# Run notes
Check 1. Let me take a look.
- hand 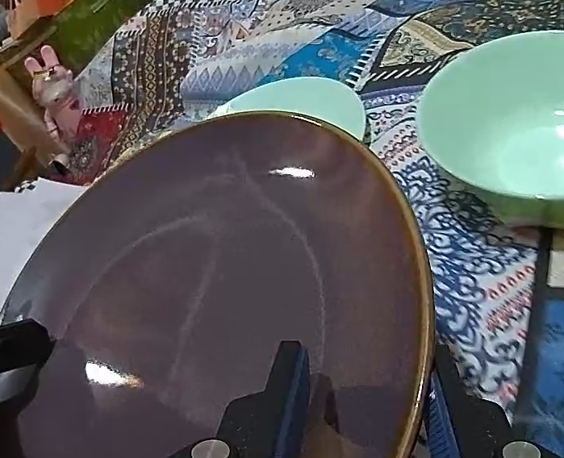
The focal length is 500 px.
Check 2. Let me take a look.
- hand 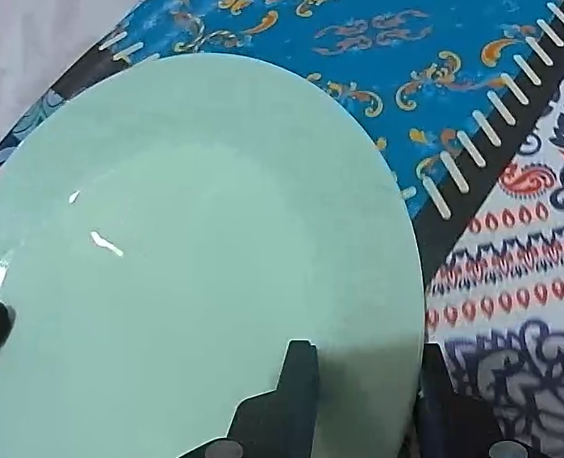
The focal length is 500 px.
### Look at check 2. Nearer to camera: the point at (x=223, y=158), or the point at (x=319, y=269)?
The point at (x=319, y=269).

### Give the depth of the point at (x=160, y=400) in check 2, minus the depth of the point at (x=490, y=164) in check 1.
-13.4 cm.

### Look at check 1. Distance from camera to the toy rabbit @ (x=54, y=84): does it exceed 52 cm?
Yes.

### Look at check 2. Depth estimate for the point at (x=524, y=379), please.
About 10.9 cm.

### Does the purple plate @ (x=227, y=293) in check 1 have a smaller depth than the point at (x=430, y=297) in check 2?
No.

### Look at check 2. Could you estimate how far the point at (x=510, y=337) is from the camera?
About 11.6 cm.

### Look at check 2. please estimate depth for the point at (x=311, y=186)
About 13.6 cm.

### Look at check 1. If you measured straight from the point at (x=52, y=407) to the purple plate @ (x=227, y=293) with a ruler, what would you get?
About 9.0 cm.

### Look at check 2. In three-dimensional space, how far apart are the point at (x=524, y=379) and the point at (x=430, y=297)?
About 3.4 cm.

